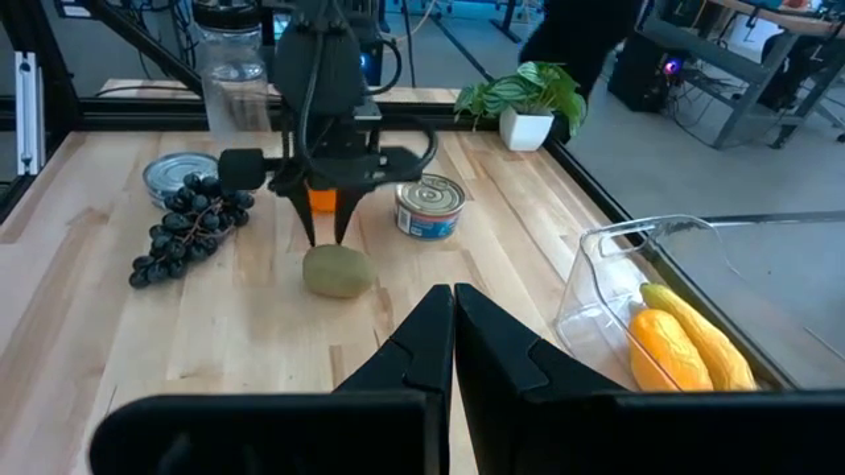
Tell me the width of the greenish-brown fruit in the real world. Use centimetres.
Answer:
5.1 cm.
So how far away from us is the greenish-brown fruit in this picture? Use centimetres.
Answer:
42.4 cm.
How long would the greenish-brown fruit be if I held it up to a ruler? Use centimetres.
Answer:
7.2 cm.
